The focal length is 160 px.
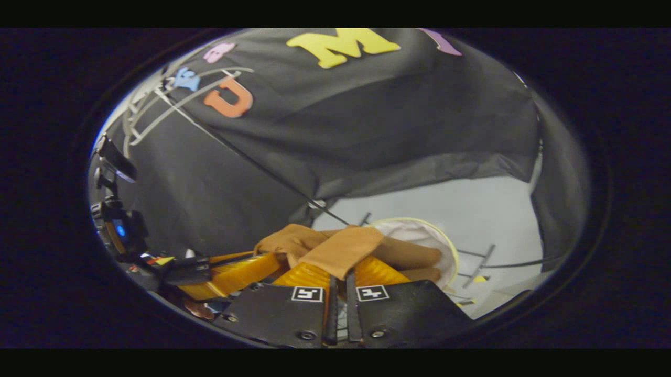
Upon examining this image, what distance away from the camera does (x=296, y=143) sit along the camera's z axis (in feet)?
2.999

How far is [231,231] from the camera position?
1.135 m

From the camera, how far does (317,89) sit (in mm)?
545

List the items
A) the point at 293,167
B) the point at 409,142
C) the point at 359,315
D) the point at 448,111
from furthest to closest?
1. the point at 293,167
2. the point at 409,142
3. the point at 448,111
4. the point at 359,315

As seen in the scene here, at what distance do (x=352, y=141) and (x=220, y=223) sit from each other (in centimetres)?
124.4

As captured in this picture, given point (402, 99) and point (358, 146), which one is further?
point (358, 146)

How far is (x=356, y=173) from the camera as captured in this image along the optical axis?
1153 mm

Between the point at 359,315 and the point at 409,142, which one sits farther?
the point at 409,142

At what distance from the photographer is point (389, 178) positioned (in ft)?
3.345

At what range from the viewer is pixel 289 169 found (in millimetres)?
1098

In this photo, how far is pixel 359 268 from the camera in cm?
10.5

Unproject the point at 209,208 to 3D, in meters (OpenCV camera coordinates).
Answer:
(-0.996, 0.063, 0.933)

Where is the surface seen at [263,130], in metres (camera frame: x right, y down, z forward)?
(-0.445, -0.495, 0.798)

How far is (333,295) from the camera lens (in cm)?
7.5

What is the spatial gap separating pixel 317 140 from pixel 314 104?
0.280 metres

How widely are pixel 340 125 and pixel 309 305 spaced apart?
2.861ft

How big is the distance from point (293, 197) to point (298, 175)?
0.276m

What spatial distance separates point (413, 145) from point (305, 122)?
0.641 meters

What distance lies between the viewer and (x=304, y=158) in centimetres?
105.8

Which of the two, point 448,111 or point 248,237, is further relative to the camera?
point 248,237

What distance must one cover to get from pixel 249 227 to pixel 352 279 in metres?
1.429

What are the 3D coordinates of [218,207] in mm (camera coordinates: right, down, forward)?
(-930, 58, 988)

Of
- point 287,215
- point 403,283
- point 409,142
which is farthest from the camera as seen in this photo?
point 287,215
